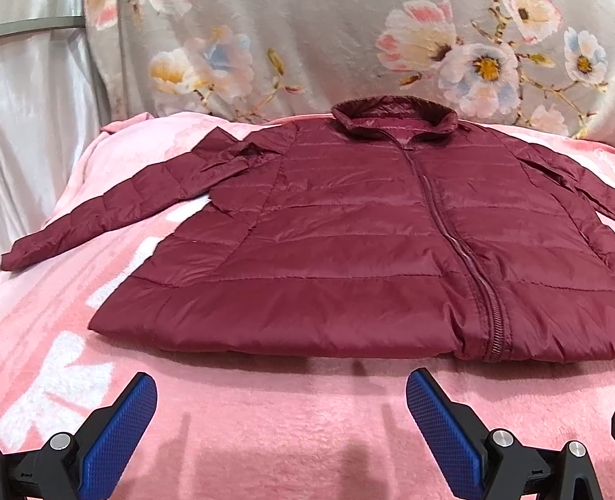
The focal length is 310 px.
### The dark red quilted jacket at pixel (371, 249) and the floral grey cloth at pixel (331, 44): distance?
21.7 in.

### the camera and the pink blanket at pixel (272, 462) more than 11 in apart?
No.

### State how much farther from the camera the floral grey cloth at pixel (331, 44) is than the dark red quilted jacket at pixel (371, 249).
13.3 in.

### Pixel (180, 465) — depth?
4.4 in.

